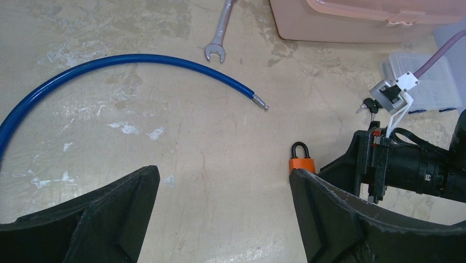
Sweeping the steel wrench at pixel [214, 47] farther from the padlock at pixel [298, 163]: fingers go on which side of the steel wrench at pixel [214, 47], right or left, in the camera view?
right
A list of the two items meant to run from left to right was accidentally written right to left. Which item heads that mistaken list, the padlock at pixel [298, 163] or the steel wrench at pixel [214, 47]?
the padlock
